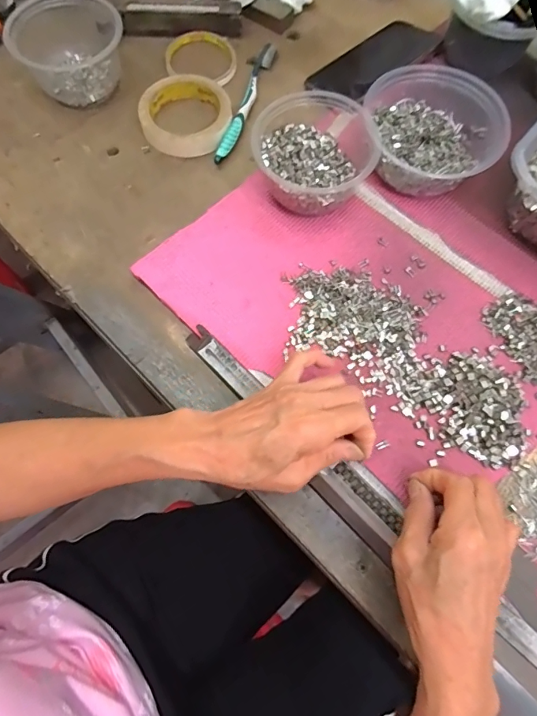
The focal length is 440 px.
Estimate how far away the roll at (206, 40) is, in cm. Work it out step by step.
Edge pixels: (164, 60), (236, 60)
Physical size across the view: about 8.6 cm
Apparent size = 236 - 164 = 72 px
Depth = focal length * physical size / apparent size = 440 * 8.6 / 72 = 52.6 cm
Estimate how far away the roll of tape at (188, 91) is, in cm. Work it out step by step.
Edge pixels: (138, 116), (232, 116)
Physical size across the view: about 10.3 cm
Apparent size = 232 - 138 = 94 px
Depth = focal length * physical size / apparent size = 440 * 10.3 / 94 = 48.2 cm
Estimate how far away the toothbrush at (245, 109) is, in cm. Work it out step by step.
Edge pixels: (271, 44), (217, 164)
Physical size across the view: about 14.8 cm
Apparent size = sqrt((271 - 217)^2 + (164 - 44)^2) = 132 px
Depth = focal length * physical size / apparent size = 440 * 14.8 / 132 = 49.3 cm
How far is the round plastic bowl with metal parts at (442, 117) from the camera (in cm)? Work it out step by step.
Edge pixels: (364, 106), (506, 107)
Physical size across the view: about 14.2 cm
Apparent size = sqrt((506 - 364)^2 + (107 - 106)^2) = 142 px
Depth = focal length * physical size / apparent size = 440 * 14.2 / 142 = 44.0 cm
